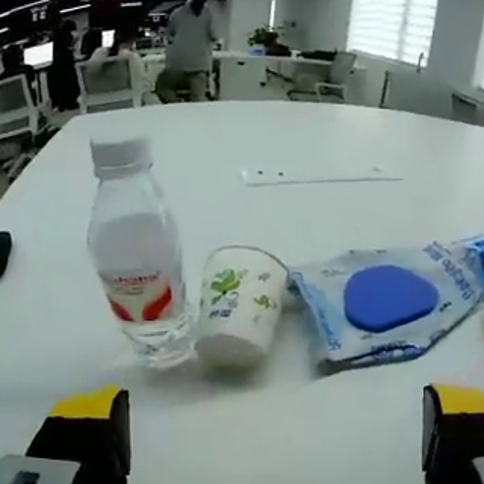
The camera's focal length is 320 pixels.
Query: Can the hand, opened 5 inches, get around the white paper cup near (242, 283)? True or false?
Result: True
Query: Estimate how far from the lens the white paper cup near (242, 283) is. Answer in inches.
Result: 9.0
Query: What is the true length of the white paper cup near (242, 283), not its size in pixels? Answer in inches.
Result: 3.6
